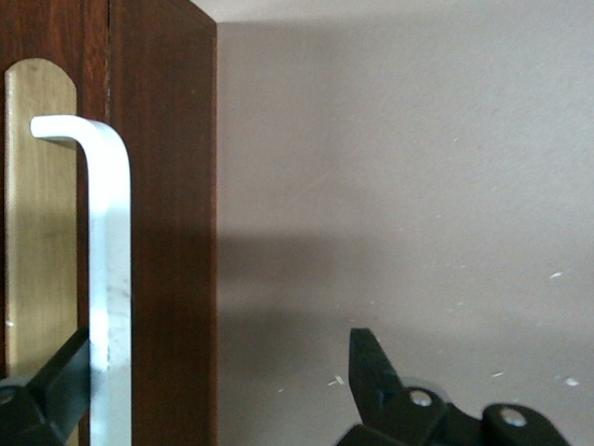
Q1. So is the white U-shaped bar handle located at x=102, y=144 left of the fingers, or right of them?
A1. left

